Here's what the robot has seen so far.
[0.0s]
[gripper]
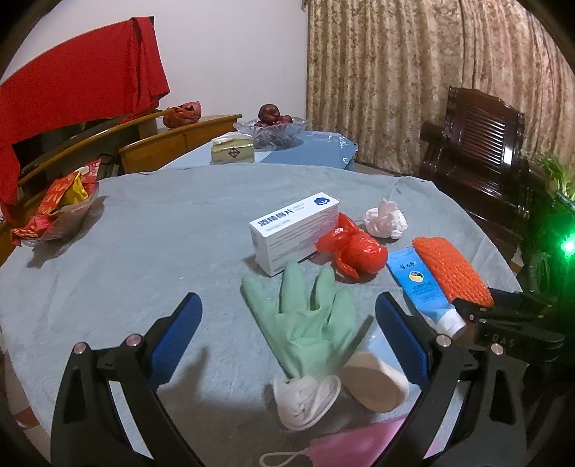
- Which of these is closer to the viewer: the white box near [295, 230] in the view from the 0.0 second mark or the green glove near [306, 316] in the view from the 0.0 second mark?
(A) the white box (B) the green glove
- B
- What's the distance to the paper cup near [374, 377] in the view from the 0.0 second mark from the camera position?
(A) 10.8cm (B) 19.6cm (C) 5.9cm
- A
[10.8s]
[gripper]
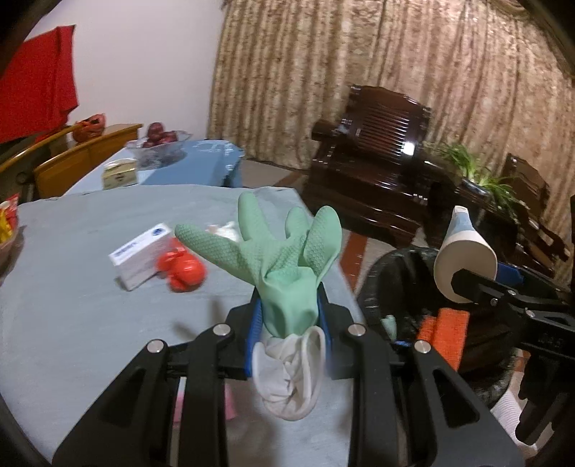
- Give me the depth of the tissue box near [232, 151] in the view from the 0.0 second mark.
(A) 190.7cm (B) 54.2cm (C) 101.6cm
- B
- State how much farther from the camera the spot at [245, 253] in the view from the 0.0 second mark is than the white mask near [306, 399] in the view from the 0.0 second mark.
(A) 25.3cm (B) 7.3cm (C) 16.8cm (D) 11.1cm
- C
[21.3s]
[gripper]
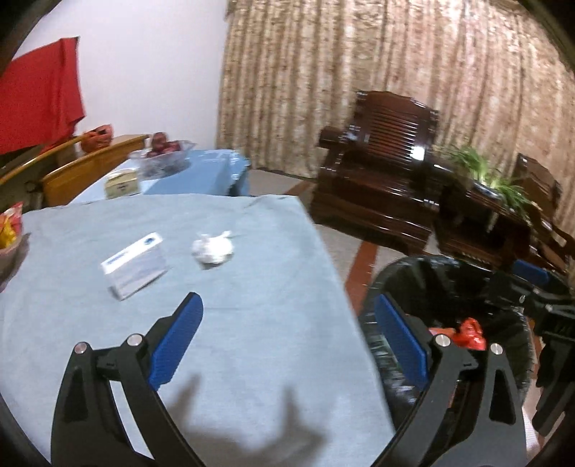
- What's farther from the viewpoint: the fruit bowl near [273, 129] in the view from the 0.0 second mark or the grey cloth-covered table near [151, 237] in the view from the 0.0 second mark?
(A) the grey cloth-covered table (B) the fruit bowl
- B
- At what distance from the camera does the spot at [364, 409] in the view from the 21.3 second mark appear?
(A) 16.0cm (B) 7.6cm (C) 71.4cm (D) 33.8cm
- A
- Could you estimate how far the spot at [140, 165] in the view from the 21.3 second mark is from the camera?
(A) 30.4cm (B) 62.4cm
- B
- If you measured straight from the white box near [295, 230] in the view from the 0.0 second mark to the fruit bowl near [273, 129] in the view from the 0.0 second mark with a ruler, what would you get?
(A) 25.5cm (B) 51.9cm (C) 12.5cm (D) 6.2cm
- B
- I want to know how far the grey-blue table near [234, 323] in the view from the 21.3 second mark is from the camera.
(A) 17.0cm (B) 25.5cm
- B
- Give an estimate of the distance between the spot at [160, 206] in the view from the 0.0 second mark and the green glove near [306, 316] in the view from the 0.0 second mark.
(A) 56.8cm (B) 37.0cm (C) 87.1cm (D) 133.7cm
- B
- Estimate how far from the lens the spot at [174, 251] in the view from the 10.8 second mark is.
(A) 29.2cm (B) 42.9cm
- A
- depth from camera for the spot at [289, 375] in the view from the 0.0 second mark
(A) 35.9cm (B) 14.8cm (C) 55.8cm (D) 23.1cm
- B
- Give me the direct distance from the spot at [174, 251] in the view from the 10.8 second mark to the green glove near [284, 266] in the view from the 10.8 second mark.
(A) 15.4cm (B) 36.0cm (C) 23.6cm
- C
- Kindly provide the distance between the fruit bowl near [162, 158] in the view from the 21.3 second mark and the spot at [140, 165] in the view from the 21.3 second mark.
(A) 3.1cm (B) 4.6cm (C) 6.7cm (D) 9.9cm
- D
